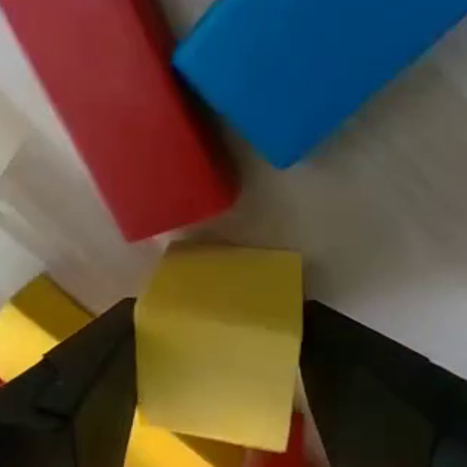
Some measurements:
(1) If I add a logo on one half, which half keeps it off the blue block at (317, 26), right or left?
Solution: left
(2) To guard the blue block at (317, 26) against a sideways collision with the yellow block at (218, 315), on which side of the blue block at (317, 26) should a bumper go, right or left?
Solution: left
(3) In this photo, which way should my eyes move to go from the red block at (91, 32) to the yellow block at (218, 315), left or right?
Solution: right
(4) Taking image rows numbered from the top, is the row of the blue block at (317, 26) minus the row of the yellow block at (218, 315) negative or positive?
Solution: negative
